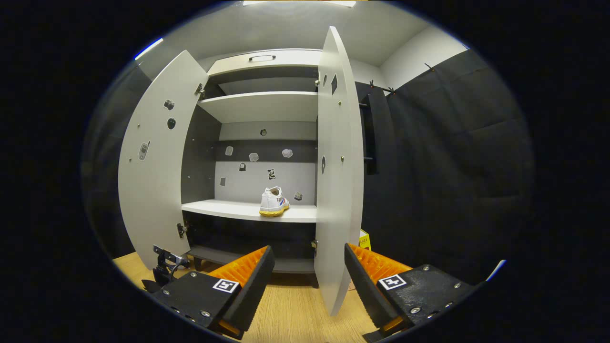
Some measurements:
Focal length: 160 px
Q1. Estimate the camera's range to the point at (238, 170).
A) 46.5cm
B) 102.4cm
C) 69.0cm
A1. C

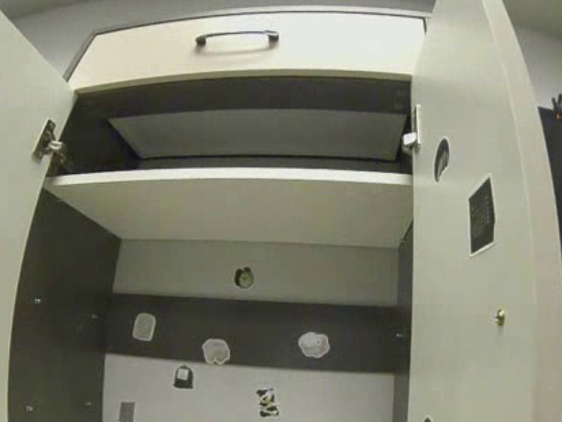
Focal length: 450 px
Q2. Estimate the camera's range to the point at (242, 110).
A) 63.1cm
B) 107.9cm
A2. A

